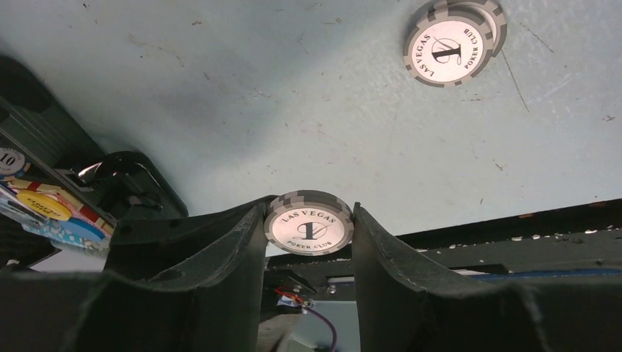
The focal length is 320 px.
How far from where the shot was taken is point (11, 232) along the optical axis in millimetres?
475

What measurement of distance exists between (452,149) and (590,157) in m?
0.074

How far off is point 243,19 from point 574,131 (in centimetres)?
19.2

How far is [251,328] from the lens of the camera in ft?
0.330

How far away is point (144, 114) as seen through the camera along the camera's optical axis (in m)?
0.267

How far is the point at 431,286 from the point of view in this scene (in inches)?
2.41

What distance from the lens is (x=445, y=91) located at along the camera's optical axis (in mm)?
174

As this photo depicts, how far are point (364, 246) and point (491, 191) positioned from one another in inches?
6.08

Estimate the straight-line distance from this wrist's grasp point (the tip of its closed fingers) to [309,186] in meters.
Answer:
0.135

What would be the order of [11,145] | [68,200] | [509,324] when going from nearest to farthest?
[509,324] → [11,145] → [68,200]

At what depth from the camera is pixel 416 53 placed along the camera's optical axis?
155 mm

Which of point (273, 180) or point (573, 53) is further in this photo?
point (273, 180)

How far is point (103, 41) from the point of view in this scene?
214 millimetres

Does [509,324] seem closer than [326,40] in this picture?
Yes

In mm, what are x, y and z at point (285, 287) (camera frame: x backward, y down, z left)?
(-502, 176, 45)

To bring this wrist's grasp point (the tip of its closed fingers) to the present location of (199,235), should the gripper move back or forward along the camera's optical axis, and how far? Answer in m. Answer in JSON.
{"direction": "forward", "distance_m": 0.054}

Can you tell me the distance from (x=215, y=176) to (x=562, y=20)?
0.281 m

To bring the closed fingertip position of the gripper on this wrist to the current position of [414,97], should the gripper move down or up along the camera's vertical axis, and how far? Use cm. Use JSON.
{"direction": "up", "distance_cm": 6.3}

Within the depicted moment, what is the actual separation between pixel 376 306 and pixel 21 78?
32.1cm

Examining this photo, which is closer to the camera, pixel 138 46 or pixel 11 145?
pixel 138 46

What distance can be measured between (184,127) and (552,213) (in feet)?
0.961

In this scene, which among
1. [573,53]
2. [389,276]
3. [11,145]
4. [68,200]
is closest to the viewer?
[389,276]

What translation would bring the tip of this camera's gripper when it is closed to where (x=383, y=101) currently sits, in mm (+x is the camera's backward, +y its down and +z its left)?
(-41, -62, -44)

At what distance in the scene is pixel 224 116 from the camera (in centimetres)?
24.1

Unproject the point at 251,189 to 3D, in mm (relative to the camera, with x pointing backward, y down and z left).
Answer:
(-315, 13, 61)

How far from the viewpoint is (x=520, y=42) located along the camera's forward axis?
0.472 feet

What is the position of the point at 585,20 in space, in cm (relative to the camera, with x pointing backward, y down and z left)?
(-13.1, -6.5, -11.3)
